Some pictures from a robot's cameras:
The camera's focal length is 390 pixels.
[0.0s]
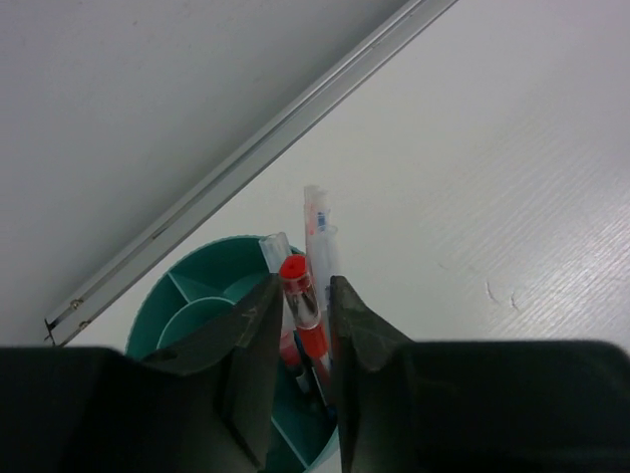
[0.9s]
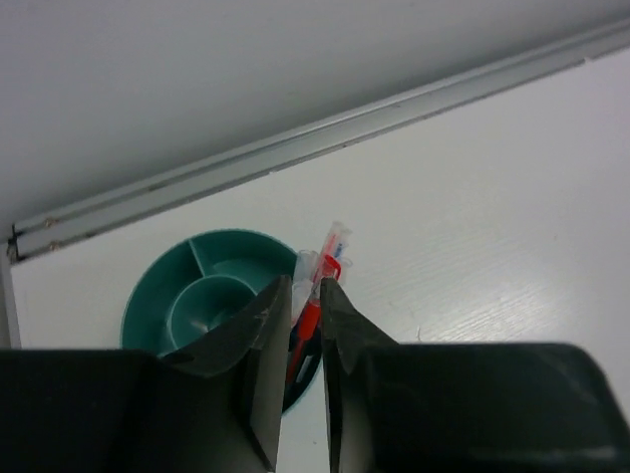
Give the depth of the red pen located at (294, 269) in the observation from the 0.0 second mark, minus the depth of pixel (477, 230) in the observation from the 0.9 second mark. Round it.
-9 in
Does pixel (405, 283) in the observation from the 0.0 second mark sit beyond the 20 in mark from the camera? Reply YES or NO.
NO
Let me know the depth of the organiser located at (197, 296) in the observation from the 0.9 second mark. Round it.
approximately 11 in
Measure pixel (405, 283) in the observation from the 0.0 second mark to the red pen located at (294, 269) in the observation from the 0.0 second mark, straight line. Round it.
approximately 6 in
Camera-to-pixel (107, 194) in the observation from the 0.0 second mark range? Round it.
approximately 15 in
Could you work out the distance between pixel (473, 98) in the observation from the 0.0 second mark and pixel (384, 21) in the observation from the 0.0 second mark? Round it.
approximately 7 in
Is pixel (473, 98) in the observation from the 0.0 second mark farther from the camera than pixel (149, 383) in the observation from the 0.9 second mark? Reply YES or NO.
YES
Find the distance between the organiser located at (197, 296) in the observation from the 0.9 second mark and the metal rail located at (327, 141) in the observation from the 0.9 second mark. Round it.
approximately 10 in
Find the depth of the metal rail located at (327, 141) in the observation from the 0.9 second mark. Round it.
approximately 18 in
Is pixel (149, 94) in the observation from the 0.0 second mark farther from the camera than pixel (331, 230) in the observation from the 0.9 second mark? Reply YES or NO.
NO
